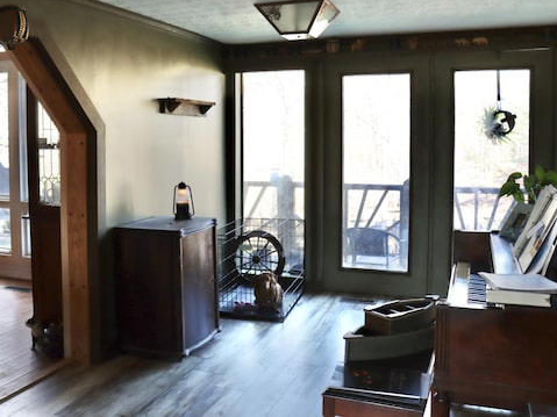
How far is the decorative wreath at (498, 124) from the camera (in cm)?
517.2
